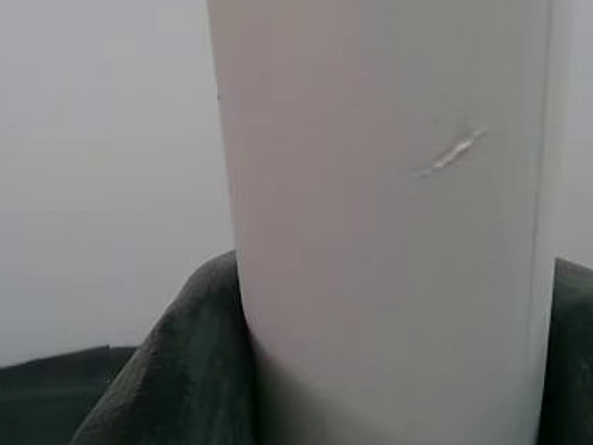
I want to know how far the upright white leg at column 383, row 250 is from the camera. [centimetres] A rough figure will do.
Roughly 6 cm from the viewpoint.
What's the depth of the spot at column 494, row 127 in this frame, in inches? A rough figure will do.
Close to 2 in.
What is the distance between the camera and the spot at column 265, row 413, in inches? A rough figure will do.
About 3 in from the camera.
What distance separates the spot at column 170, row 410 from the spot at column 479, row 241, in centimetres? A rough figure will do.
Straight line: 3 cm.
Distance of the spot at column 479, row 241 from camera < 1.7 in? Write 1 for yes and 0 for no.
0
